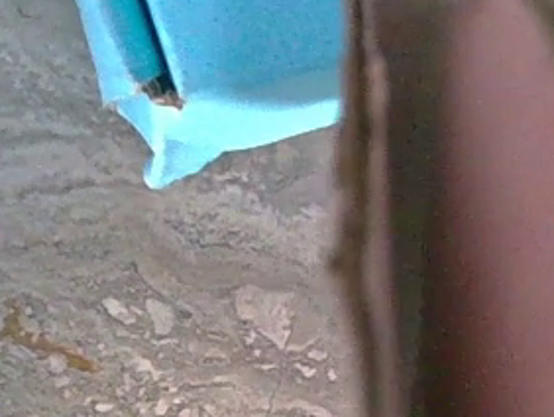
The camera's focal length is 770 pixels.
The spot at pixel (313, 274) appears at a camera distance of 4.7 inches.
In the comparison between the spot at pixel (173, 292) and the spot at pixel (232, 81), the closer to the camera is the spot at pixel (232, 81).
The z-distance from the camera to the spot at pixel (67, 91) is 4.3 inches.
Seen from the camera, the spot at pixel (189, 144) lies at a depth of 3.8 inches.
The distance between the lens and the spot at pixel (81, 325) is 4.4 inches.
